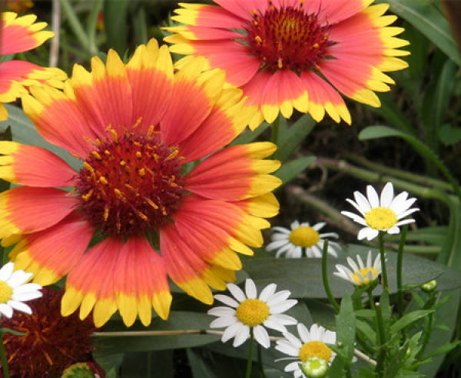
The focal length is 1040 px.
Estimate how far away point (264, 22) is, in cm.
32.0
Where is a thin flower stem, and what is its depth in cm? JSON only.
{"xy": [400, 271], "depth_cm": 26.8}
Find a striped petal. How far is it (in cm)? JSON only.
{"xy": [53, 250], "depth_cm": 27.0}
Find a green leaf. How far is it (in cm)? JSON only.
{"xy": [156, 340], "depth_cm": 28.2}
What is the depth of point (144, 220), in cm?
27.8
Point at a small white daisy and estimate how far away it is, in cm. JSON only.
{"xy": [252, 313], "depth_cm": 26.9}
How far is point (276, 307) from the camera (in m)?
0.27
